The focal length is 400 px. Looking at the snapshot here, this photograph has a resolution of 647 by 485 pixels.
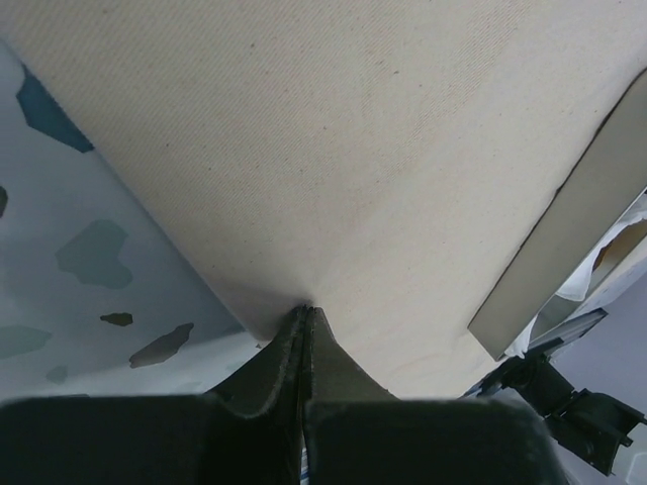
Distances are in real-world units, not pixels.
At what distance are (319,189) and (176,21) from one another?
0.179 feet

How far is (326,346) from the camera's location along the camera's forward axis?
10.2 centimetres

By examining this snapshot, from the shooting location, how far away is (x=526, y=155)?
0.515 ft

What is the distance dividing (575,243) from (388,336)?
108mm

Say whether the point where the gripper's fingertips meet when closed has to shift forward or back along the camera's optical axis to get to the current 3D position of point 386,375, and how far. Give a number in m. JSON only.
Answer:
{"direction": "forward", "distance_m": 0.115}

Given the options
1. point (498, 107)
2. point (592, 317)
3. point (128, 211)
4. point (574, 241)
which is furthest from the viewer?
point (592, 317)

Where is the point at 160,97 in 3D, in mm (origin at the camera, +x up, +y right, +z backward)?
(27, -31, -72)

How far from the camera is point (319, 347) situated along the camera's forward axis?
0.334 ft

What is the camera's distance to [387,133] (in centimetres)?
10.8

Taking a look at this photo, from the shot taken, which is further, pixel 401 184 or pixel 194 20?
pixel 401 184

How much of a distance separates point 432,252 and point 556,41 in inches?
3.47

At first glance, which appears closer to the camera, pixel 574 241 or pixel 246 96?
pixel 246 96

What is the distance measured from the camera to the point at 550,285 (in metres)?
0.220

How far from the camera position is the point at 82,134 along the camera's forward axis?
6.9 centimetres

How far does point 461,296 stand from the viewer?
234mm

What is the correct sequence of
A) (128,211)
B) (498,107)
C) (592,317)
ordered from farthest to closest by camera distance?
1. (592,317)
2. (498,107)
3. (128,211)

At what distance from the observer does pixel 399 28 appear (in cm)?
8.8

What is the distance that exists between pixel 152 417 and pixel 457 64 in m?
0.107

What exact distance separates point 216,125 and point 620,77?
160 millimetres

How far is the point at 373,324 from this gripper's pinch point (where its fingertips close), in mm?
57

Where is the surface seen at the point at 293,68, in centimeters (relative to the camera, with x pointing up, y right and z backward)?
(3.7, -0.8, -8.1)

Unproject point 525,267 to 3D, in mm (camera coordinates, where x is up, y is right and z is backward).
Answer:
(-13, 116, -232)

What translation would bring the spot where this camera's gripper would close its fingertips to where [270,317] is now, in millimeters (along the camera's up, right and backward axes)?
(-2, -13, 6)

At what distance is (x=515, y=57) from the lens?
0.114m

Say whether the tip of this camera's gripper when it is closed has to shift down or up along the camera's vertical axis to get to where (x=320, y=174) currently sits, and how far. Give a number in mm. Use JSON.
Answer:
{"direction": "up", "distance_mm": 44}

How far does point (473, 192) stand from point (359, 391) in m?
0.108

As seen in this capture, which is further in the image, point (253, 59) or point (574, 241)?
point (574, 241)
